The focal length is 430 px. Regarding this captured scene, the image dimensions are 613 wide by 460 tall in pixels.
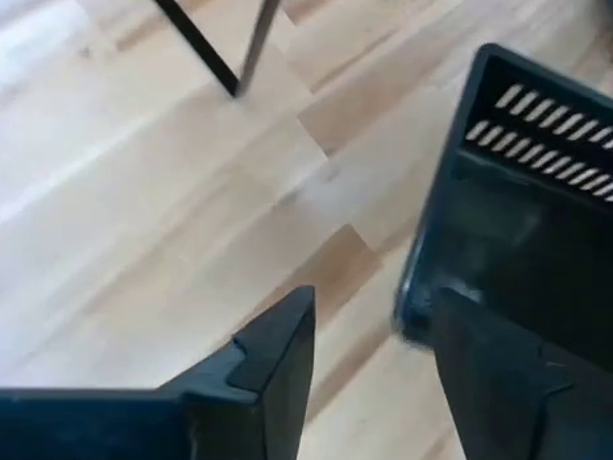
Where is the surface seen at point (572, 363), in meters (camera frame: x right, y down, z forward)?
(0.042, 0.021, 0.064)

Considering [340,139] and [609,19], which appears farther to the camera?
[609,19]

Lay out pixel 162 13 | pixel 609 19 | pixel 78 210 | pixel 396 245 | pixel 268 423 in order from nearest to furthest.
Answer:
pixel 268 423 → pixel 78 210 → pixel 162 13 → pixel 396 245 → pixel 609 19

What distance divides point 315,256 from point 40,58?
8.19 inches

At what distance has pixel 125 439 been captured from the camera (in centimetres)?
3.6

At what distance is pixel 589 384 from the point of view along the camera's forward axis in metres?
0.057

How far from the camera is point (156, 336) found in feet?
0.901

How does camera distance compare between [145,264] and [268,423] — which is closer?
[268,423]

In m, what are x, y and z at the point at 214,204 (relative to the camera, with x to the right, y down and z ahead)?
(-0.060, -0.017, 0.290)

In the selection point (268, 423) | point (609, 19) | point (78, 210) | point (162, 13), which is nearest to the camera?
point (268, 423)

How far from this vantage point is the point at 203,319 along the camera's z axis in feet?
0.929

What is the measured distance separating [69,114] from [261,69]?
0.410ft

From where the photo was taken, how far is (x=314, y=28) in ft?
1.047

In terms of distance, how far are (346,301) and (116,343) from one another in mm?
152

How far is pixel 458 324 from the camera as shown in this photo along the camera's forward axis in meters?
0.085

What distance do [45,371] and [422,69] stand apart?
33.8 cm

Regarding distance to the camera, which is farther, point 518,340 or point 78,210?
point 78,210

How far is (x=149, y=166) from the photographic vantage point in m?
0.279

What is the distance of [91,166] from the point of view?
0.885 feet

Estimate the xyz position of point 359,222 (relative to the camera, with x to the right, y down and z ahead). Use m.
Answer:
(0.040, -0.006, 0.320)

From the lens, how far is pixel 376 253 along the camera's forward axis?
1.058 feet

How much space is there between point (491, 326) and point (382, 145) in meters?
0.266

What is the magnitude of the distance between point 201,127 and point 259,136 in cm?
3.9
